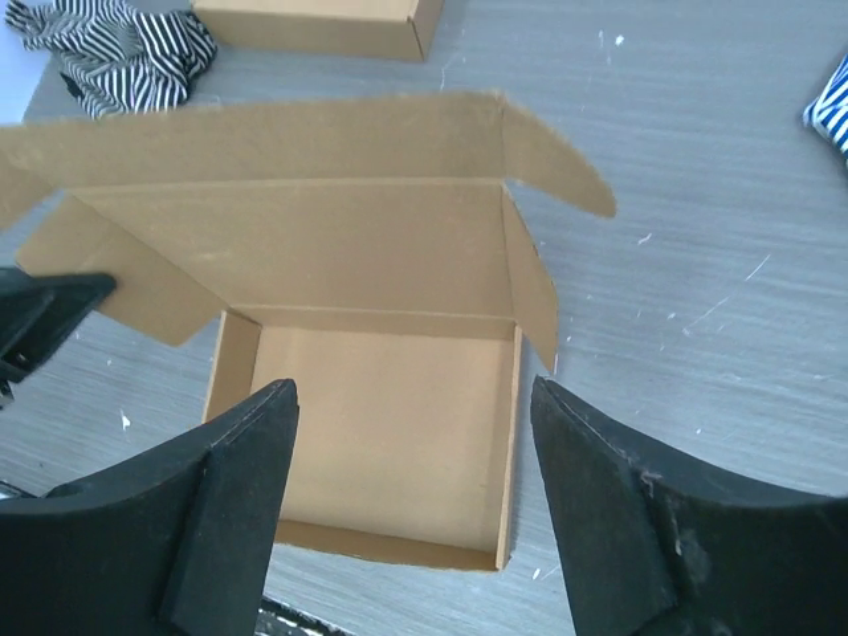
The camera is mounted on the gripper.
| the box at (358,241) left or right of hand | Left |
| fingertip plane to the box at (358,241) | 157 mm |
